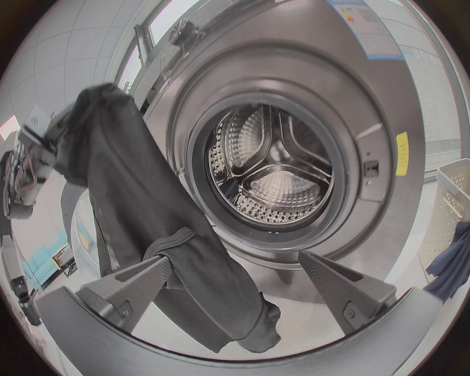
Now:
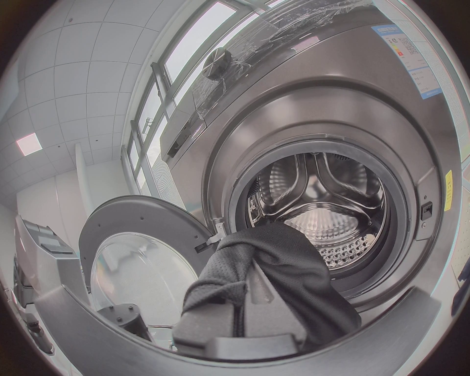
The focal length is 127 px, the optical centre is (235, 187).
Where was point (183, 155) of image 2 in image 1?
[151, 112]
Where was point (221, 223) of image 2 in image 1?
[183, 173]
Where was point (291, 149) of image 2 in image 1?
[231, 100]
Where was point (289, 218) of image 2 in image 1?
[254, 180]
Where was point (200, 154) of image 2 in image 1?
[164, 110]
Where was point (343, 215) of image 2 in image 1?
[304, 179]
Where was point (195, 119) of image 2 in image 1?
[160, 80]
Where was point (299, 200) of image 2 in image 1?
[264, 163]
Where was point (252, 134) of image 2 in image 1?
[204, 90]
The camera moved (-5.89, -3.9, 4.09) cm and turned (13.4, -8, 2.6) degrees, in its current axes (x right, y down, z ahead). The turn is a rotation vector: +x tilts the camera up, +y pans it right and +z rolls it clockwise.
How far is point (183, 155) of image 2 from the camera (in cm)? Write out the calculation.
In image 1: (151, 112)
Lens distortion: too large to triangulate
Estimated depth ≈ 29.1 cm
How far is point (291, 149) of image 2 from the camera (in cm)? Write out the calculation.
In image 1: (231, 100)
Lens distortion: too large to triangulate
Estimated depth ≈ 15.5 cm
